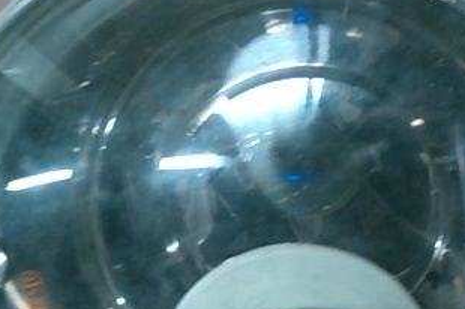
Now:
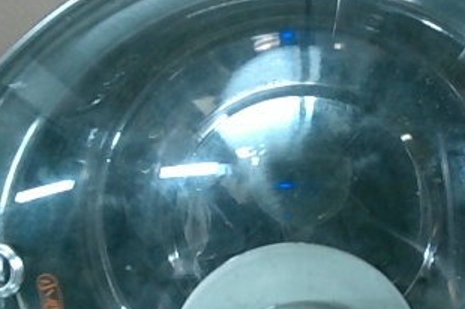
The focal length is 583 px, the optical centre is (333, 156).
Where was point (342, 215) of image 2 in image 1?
[351, 205]
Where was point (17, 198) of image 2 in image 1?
[0, 189]
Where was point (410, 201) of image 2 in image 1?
[420, 191]
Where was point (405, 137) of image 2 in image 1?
[417, 122]
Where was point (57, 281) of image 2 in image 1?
[43, 278]
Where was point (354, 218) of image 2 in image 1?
[360, 208]
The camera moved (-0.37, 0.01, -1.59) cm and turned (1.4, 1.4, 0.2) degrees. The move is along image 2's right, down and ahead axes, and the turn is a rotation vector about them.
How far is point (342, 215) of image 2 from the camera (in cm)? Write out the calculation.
In image 1: (351, 205)
Lens distortion: small
With the camera's turn undone = (351, 205) rotated by (-1.4, -1.4, -0.2) degrees = (337, 219)
Shift in x = 337 - 342 = -5 px, too small to triangulate
Depth ≈ 22.5 cm
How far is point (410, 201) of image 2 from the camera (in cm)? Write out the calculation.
In image 1: (420, 191)
Lens distortion: small
With the camera's turn undone = (420, 191) rotated by (-1.4, -1.4, -0.2) degrees = (406, 205)
Shift in x = 406 - 410 = -4 px, too small to triangulate
Depth ≈ 22.6 cm
